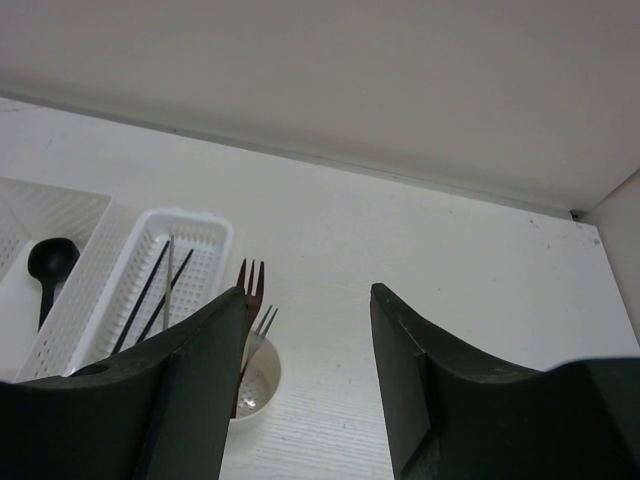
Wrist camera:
Input: Depth of the perforated tray seen at (205,232) from the viewer, in meters? A rough figure will do. Reply in plain English.
Output: I'd estimate 0.46 meters.
Input: Who is nearer to the camera, the cream cup seen at (258,395) or the surface at (231,369)? Reply in plain English.
Output: Going with the surface at (231,369).
Input: What's the z-distance of the surface at (341,359) from the camera, in meters? A rough figure will do. Reply in plain English.
Output: The camera is 0.42 meters from the surface at (341,359).
Input: Need depth of the surface at (83,349) from the camera. Report lengths in meters. A rough figure will do. Reply in plain English.
Output: Close to 0.34 meters.
